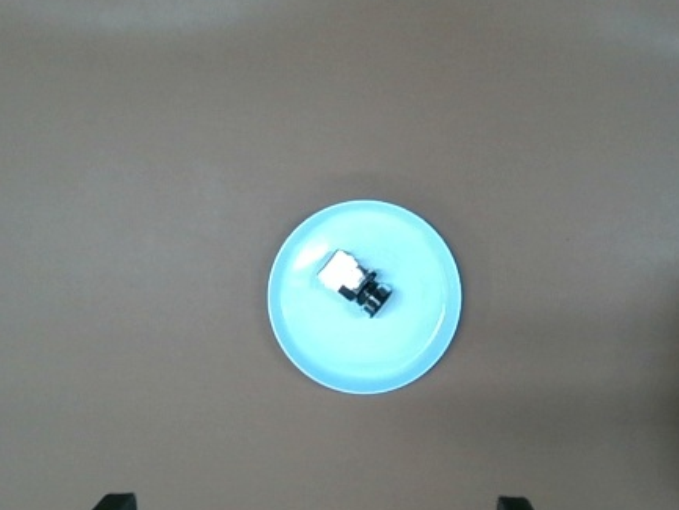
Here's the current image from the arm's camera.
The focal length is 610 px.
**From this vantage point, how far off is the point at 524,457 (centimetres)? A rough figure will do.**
58 centimetres.

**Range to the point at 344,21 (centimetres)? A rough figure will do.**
61 centimetres.

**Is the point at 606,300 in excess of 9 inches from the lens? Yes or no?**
Yes.

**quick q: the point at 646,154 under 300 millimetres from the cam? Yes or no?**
No.

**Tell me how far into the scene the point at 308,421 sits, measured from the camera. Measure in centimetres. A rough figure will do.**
60 centimetres.

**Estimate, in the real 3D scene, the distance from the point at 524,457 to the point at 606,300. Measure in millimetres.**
174 millimetres.

